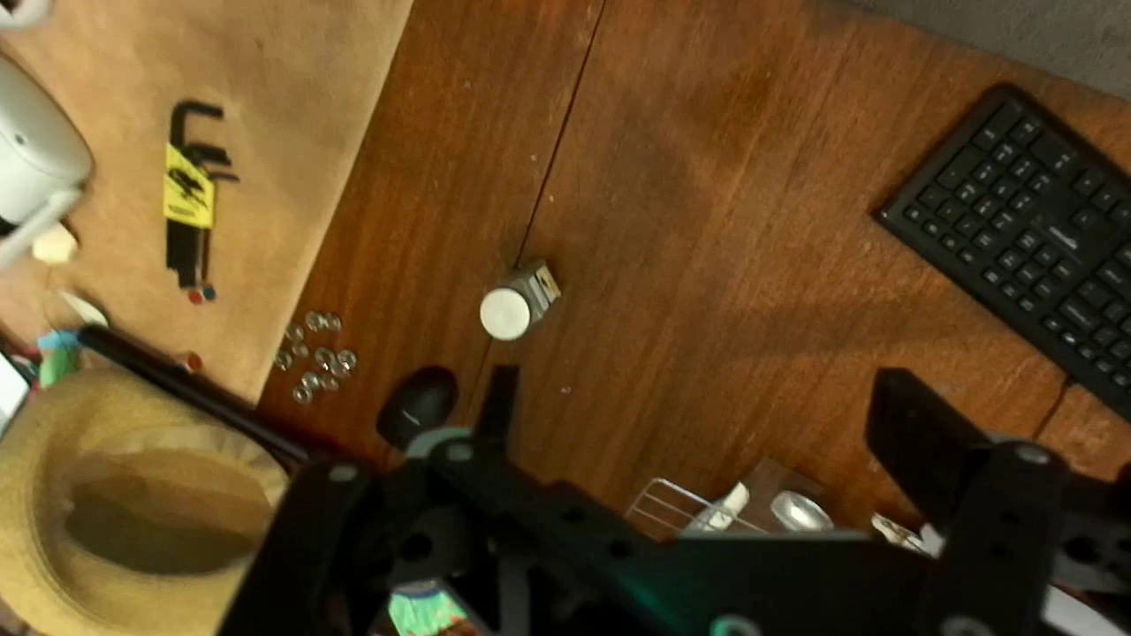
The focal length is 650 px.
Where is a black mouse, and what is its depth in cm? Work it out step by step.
Pixel: (418, 407)
Opposite edges: (385, 440), (453, 372)
Span in pixels = √((453 − 385)² + (440 − 372)²) = 96 px
True span ≈ 9.7 cm
Distance from the camera = focal length × true span ÷ span in pixels = 650 × 9.7 ÷ 96 = 65.7 cm
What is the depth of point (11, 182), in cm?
59.8
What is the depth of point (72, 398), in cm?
62.0
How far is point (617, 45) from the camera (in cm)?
54.0
